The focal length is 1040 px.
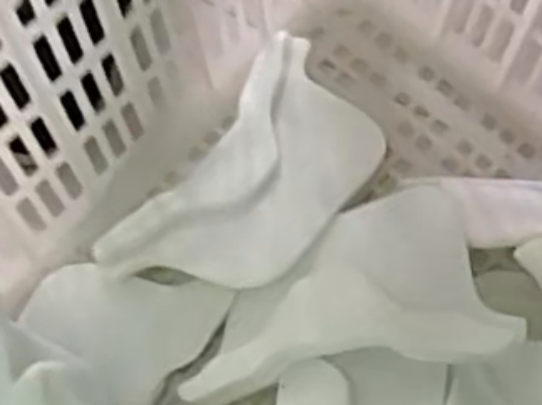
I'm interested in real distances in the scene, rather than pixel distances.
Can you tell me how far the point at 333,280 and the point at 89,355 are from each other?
0.596 ft

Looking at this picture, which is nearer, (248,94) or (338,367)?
(338,367)

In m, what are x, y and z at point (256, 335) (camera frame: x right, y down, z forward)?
(-0.010, 0.091, 0.705)

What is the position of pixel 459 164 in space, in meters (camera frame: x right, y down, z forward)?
(0.148, -0.030, 0.814)

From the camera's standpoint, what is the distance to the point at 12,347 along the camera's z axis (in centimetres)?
65.2

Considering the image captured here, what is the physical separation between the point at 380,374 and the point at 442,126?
0.23m

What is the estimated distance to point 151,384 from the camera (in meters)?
0.73

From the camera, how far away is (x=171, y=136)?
81.2 cm

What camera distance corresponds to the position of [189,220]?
76.1cm

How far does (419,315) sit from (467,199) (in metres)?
0.09

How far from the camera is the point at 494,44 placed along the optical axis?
0.80 metres

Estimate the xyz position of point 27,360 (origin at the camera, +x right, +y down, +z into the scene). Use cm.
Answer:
(-15.2, 9.9, 65.4)

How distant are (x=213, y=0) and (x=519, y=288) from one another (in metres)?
0.31

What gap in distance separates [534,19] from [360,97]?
15.4 centimetres

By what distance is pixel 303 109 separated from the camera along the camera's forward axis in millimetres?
801

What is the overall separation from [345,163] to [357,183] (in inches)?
0.73

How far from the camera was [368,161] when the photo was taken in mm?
777

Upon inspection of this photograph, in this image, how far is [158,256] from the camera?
29.59 inches

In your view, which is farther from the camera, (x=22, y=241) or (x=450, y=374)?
(x=22, y=241)

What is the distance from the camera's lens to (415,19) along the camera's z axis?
2.740 feet
